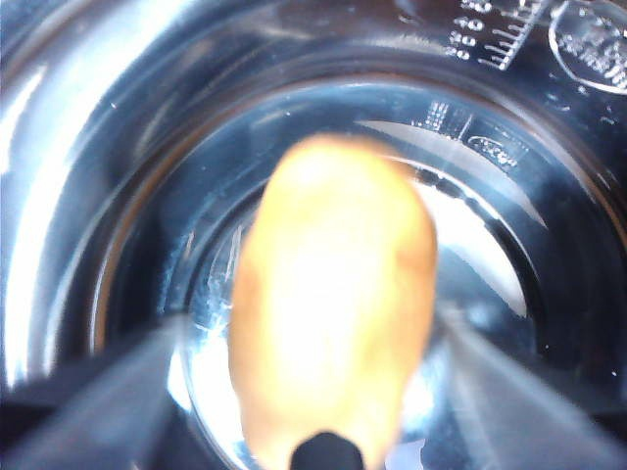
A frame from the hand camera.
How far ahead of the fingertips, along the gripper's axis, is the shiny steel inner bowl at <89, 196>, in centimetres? Around 1.4 cm forward.
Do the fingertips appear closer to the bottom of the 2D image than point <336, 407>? No.
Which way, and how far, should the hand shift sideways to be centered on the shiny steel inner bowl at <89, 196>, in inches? Roughly 2.8 in left.
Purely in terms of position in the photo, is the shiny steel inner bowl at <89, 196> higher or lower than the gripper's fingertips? In the photo, the shiny steel inner bowl at <89, 196> appears higher than the gripper's fingertips.
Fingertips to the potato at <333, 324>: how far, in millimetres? My estimate: 47 mm.
